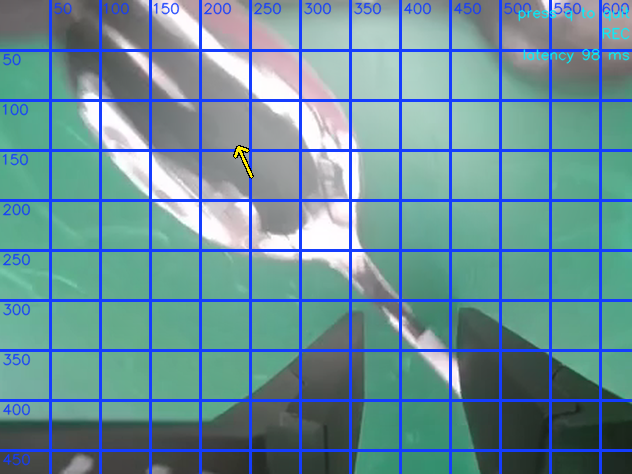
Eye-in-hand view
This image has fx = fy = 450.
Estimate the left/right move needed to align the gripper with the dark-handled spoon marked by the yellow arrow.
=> 3.8 centimeters left
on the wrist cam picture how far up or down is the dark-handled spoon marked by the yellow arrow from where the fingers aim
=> 4.3 centimeters up
